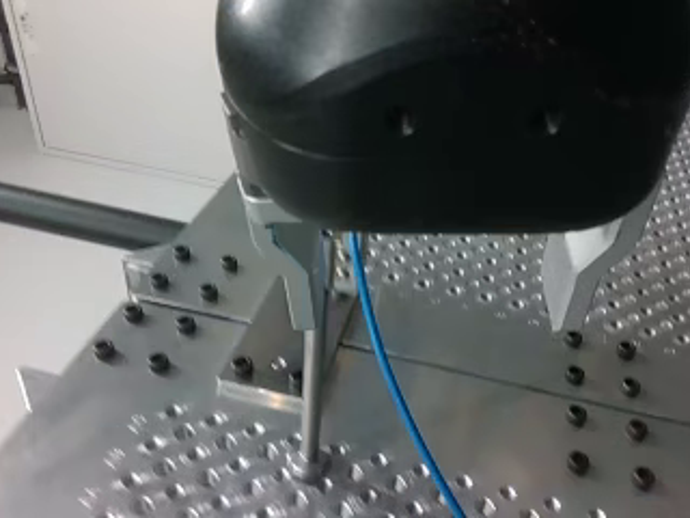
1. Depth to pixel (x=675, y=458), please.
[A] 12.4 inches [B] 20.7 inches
A
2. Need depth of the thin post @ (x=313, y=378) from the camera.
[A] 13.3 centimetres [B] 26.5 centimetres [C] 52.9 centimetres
B
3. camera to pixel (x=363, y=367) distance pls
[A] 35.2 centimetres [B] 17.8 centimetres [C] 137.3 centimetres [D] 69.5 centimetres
A
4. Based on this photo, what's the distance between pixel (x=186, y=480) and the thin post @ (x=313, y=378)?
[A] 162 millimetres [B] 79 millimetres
B
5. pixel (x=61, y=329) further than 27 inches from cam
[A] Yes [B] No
A
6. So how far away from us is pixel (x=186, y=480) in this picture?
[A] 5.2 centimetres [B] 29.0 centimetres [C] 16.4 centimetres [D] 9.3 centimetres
B
